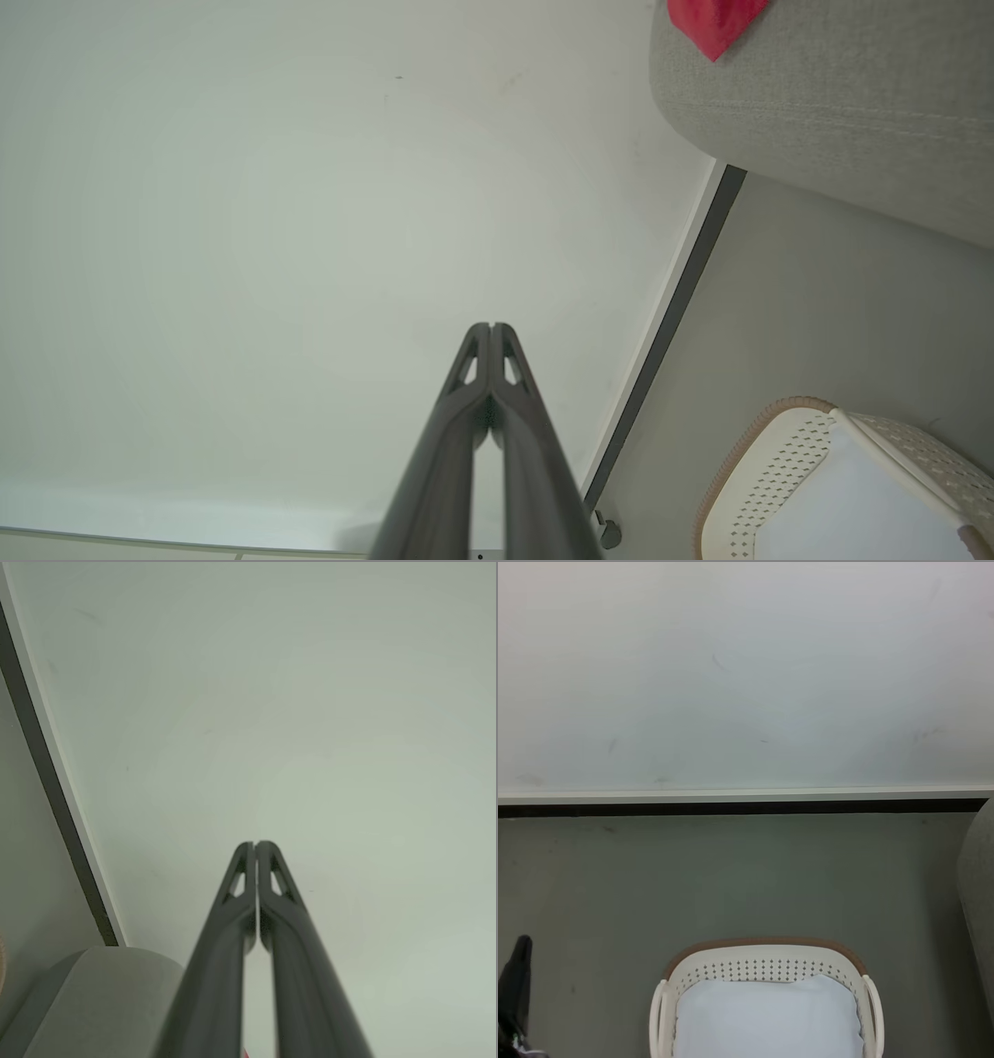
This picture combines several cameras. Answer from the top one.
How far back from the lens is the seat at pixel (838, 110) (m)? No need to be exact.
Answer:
0.18 m or so.
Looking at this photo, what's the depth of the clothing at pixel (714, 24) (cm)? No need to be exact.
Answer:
Its depth is about 21 cm.
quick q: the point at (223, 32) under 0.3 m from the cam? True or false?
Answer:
false
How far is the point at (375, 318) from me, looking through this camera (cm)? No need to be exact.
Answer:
Somewhere near 74 cm.
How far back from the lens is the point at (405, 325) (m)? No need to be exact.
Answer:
About 0.75 m.
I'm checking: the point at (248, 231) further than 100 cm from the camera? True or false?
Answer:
false
